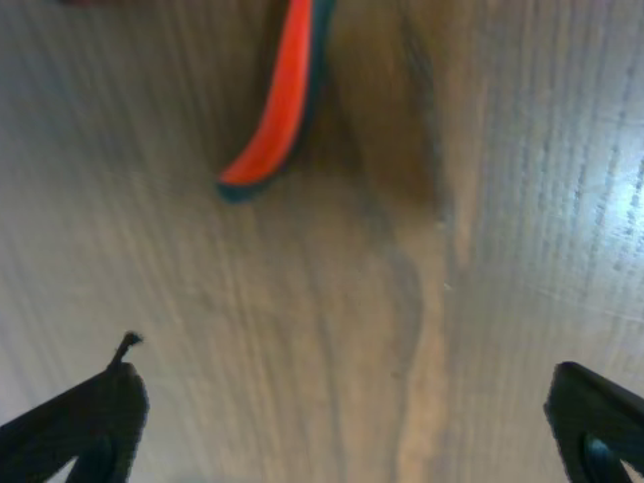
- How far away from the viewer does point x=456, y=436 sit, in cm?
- Point x=456, y=436 sits about 18.0 centimeters away.
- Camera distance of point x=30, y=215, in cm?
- I'd estimate 18.4 centimeters.
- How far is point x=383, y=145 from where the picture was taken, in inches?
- It's about 5.1 inches away.
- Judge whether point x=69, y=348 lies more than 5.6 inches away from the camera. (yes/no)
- yes
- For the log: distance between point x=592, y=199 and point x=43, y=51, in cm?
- My estimate is 17.8 centimeters.
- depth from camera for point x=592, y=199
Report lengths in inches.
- It's about 4.7 inches away.
